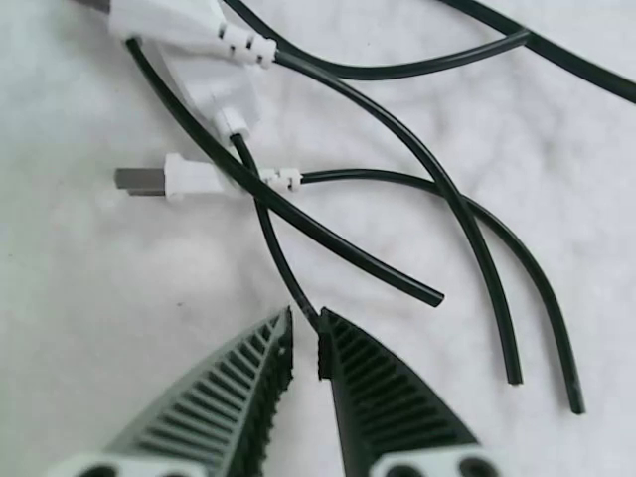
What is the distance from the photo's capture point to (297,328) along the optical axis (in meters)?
0.13

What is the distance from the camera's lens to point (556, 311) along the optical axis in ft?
0.42

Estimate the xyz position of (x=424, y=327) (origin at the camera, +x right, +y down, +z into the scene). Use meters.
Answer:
(0.033, 0.027, 0.130)

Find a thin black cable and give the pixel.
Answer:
(269,238)

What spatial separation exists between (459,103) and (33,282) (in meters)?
0.14

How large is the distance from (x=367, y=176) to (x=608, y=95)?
76 mm

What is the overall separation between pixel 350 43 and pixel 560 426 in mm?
127

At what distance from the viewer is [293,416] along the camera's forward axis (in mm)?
128

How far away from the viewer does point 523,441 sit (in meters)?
0.13

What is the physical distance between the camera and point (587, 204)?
5.17 inches

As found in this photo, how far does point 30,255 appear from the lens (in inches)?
5.20

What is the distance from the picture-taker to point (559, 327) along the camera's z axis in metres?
0.13

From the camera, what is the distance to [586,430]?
12.8 cm

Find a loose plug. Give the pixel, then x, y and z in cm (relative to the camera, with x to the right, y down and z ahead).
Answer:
(170, 178), at (-3.3, -1.3, 10.9)

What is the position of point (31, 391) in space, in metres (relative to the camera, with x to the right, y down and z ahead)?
(-0.079, 0.045, 0.129)

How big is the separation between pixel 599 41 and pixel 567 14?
0.041ft
